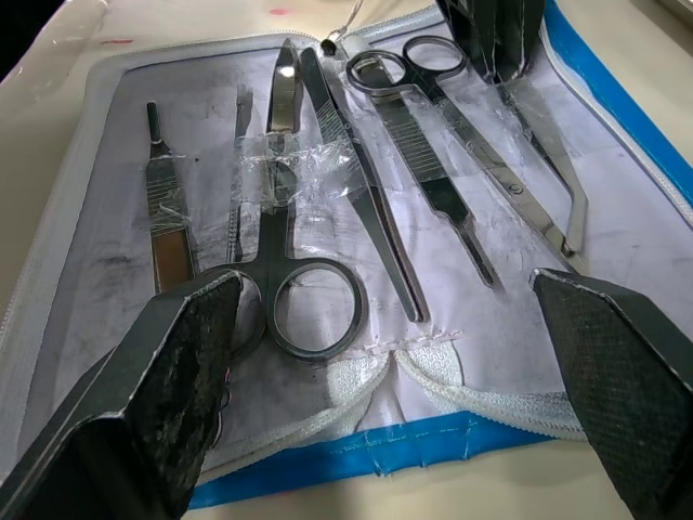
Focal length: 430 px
Question: Tell me which of the spot at (308,41) and the spot at (630,470) sits nearer to the lens.
Answer: The spot at (630,470).

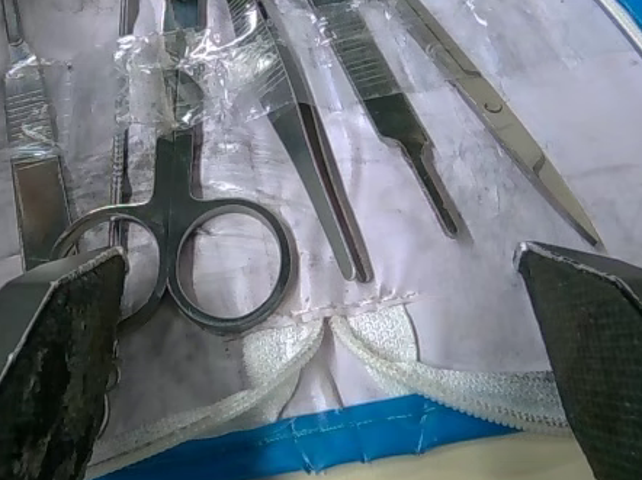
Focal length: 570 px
Question: Tell me which of the spot at (13,367) and the spot at (82,224) sits nearer to the lens.
Answer: The spot at (13,367).

